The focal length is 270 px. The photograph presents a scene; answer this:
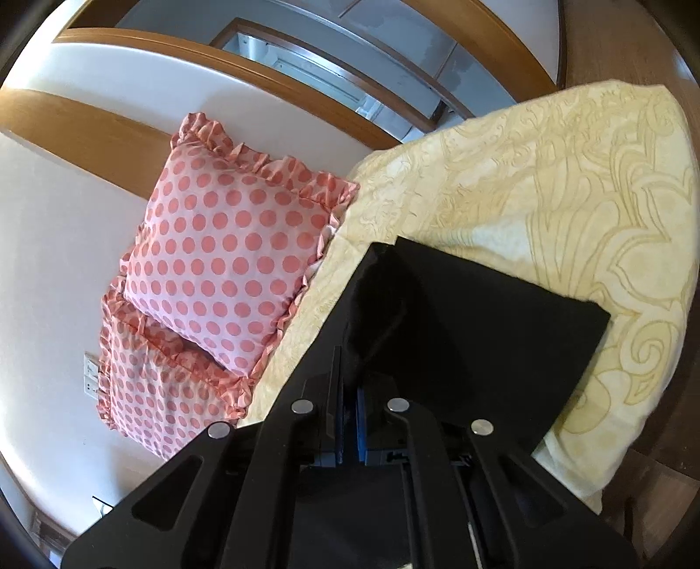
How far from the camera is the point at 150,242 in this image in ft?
1.388

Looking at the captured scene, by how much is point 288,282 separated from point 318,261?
0.064m

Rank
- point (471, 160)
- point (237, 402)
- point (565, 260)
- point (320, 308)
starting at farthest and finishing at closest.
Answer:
point (237, 402) > point (320, 308) > point (471, 160) > point (565, 260)

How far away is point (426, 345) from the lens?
0.148m

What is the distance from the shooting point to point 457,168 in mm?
199

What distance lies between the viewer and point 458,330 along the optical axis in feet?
0.442

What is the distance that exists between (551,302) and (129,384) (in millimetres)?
799

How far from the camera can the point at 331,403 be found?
8.2 centimetres

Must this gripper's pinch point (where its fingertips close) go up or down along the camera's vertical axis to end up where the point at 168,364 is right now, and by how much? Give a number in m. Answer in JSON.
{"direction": "down", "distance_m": 0.145}

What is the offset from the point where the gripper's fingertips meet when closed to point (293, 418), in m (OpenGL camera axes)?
(-0.018, -0.002, 0.058)

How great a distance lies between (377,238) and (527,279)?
0.182 meters

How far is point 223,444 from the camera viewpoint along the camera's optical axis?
61 millimetres

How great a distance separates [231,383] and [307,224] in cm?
38.0

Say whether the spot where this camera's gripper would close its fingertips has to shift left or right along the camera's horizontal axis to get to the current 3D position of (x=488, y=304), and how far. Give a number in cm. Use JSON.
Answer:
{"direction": "right", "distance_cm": 6.9}

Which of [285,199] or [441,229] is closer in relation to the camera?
[441,229]

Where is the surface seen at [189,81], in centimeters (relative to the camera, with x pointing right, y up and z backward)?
(-39.6, 50.5, -43.4)

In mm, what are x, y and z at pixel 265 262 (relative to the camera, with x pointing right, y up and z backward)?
(-135, 38, -420)

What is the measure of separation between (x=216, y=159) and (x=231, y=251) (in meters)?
0.187

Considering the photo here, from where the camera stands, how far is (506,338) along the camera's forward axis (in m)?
0.109

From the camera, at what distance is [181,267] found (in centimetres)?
41.4

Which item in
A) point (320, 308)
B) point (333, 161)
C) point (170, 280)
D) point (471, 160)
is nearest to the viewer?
point (471, 160)

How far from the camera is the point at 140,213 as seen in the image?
485mm

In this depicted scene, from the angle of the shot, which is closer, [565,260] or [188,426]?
[565,260]

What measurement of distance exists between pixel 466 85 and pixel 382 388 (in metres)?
1.546

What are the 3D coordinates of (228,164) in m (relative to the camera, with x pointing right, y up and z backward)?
(-0.227, 0.227, -0.433)

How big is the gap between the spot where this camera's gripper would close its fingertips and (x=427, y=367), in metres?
0.044
